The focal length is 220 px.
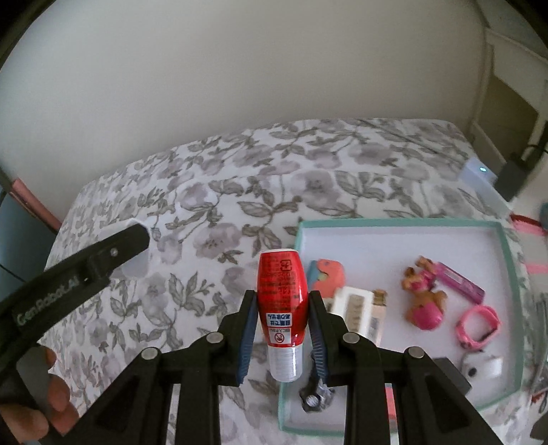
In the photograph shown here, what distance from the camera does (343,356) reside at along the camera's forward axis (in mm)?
66

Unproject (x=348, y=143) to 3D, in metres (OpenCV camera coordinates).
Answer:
(0.132, -0.144, 0.361)

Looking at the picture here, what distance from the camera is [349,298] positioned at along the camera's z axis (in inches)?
7.48

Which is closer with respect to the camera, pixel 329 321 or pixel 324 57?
pixel 329 321

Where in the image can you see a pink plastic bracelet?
(477, 325)

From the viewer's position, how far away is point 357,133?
0.372 metres

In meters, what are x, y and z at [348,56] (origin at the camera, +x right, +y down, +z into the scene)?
(0.147, -0.344, 0.334)

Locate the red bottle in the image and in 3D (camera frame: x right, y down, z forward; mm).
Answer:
(283, 301), at (5, 38, 101)

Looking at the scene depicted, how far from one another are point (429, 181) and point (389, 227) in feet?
0.430

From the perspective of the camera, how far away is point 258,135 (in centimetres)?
44.0

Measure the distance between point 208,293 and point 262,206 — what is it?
14.4cm

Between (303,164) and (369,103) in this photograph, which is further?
(369,103)

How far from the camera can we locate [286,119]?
0.471 m

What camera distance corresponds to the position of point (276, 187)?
0.332 metres

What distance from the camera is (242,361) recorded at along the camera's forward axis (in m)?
0.066

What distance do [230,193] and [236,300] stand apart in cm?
17.9

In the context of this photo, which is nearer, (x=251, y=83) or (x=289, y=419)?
(x=289, y=419)

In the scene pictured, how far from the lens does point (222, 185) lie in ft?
1.162

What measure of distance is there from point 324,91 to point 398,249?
1.198 feet
